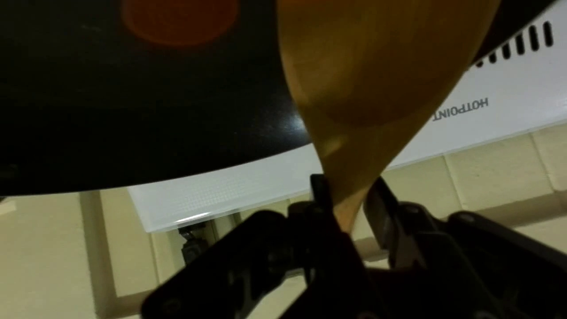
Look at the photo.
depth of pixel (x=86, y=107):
6.8 in
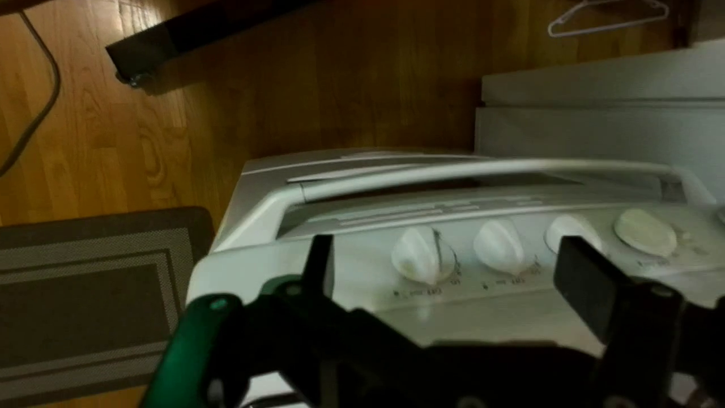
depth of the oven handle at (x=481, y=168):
16.5 in
